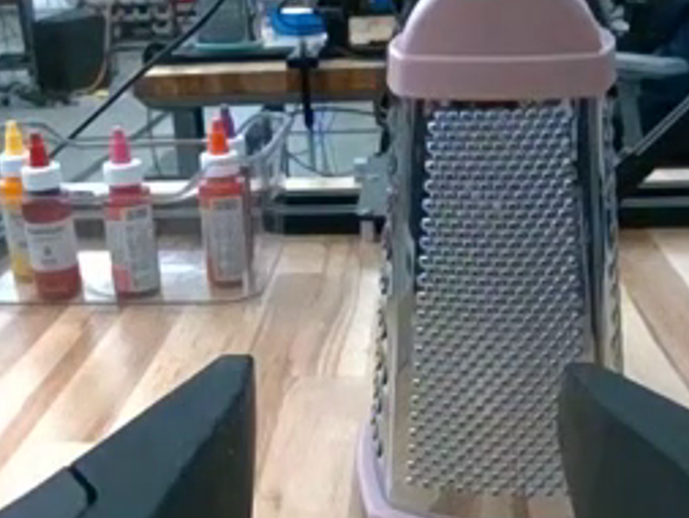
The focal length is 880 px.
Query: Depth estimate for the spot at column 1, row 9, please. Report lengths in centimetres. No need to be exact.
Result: The estimated depth of the spot at column 1, row 9 from the camera is 490 cm.
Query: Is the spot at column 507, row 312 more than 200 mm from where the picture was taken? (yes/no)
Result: yes
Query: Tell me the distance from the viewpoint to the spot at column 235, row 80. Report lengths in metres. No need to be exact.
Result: Measured from the camera, the spot at column 235, row 80 is 2.21 m away.
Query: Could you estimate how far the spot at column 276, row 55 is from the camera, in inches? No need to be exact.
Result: From the lens, the spot at column 276, row 55 is about 90 in away.
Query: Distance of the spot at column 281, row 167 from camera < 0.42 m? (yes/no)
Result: no
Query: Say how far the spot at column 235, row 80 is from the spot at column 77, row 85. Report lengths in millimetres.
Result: The vector from the spot at column 235, row 80 to the spot at column 77, row 85 has a length of 2884 mm.
